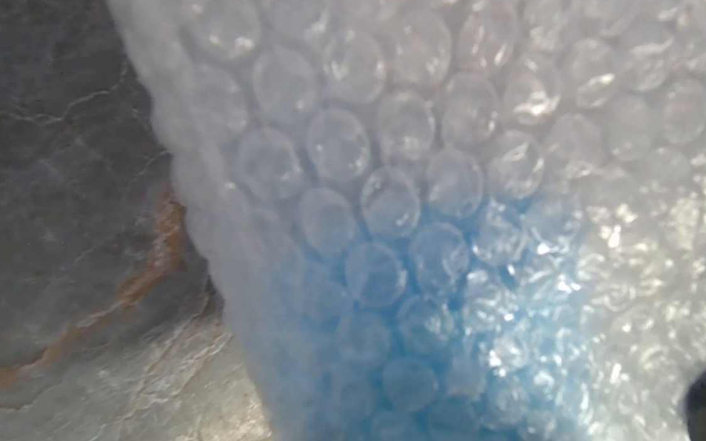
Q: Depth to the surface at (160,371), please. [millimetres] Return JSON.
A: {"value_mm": 140}
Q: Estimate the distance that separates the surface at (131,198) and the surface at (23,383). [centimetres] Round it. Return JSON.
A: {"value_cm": 6}
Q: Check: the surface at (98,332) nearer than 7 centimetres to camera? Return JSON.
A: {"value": false}
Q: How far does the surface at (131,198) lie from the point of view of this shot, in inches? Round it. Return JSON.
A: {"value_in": 5}
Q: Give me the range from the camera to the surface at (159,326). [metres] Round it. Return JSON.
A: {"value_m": 0.14}
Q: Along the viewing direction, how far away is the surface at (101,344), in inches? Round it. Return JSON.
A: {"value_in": 5}
